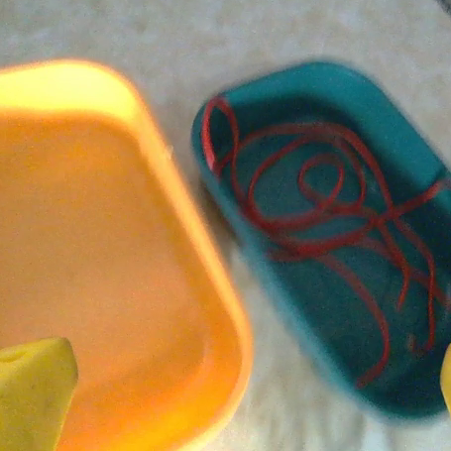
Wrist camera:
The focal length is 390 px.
### Relative to where the orange bin located at 77,239 is in the frame, is the teal tray located at 331,321 up or down?
(A) up
(B) down
B

### If the robot picked up the teal tray located at 331,321, would it need to carry it left or right to reach the orange bin located at 77,239?
(A) left
(B) right
A

